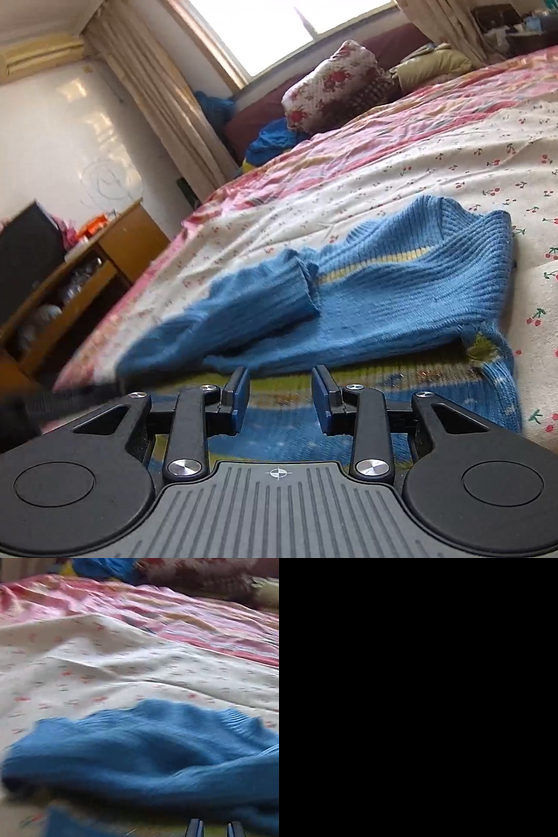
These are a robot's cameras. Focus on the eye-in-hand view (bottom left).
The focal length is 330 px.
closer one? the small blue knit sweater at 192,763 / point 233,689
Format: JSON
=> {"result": "small blue knit sweater at 192,763"}
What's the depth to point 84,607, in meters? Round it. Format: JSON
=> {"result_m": 0.75}
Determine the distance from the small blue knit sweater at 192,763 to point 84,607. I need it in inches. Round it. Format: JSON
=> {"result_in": 24}
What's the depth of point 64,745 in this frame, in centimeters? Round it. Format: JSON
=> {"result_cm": 20}
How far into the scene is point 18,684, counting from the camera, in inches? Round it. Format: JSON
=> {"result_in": 14}
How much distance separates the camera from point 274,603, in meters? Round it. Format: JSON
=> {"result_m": 1.52}
